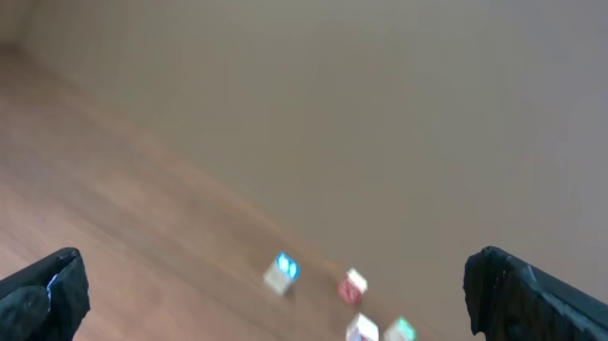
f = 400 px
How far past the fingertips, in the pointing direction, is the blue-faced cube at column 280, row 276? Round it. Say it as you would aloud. thirty centimetres
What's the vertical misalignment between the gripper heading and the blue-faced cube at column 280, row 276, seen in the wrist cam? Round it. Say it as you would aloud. down thirty-two centimetres
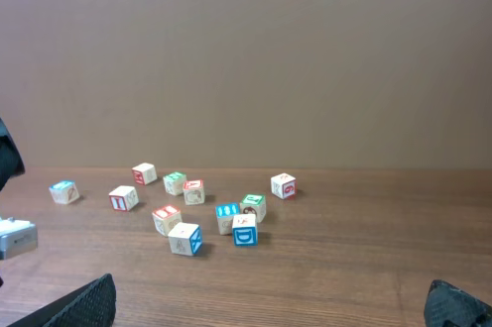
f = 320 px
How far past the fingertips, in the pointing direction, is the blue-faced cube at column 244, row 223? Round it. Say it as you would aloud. twenty-eight centimetres
